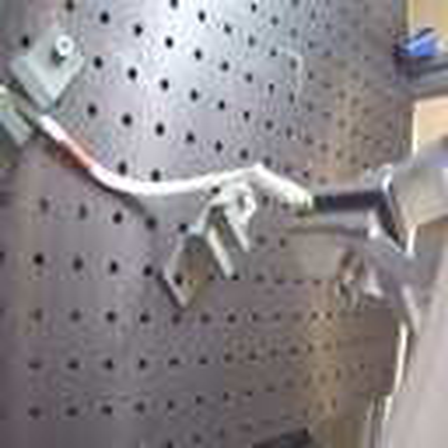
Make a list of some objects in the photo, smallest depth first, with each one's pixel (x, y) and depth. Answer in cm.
1. gray metal bracket: [12, 124], 16.5 cm
2. gray metal bracket: [50, 64], 19.7 cm
3. gray metal bracket: [218, 229], 26.3 cm
4. blue plastic object: [421, 43], 42.3 cm

